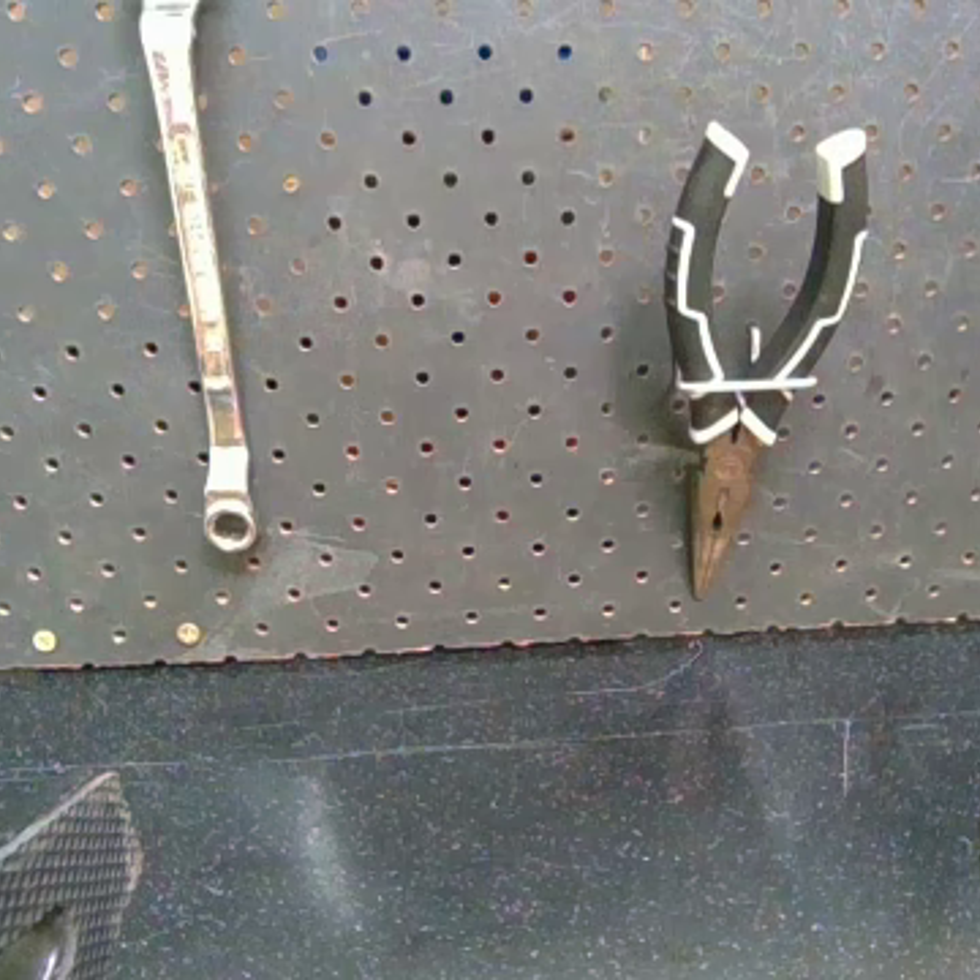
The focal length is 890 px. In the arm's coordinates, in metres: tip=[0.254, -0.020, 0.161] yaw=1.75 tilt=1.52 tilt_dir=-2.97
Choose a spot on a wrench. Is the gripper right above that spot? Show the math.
Wrench: at (194, 262)
Going straight down, the gripper lands: below the image
Offset right in the image ≈ -0.123 m
Offset up in the image ≈ 0.208 m
Image right, in the arm's axes = (cos(yaw), sin(yaw)) = (cos(1.75), sin(1.75)) = (-0.178, 0.984)
Image up, in the arm's axes = (-sin(yaw), cos(yaw)) = (-0.984, -0.178)
Move = offset right * image right + offset up * image up = -0.123 * (-0.178, 0.984) + 0.208 * (-0.984, -0.178) = (-0.183, -0.158) m
New position = tip + move = (0.254, -0.020) + (-0.183, -0.158) = (0.071, -0.178) m
Distance to move = sqrt((-0.183)^2 + (-0.158)^2) = 0.242 m
Lined up (within 0.02 m)? 0.242 >= 0.02, so no
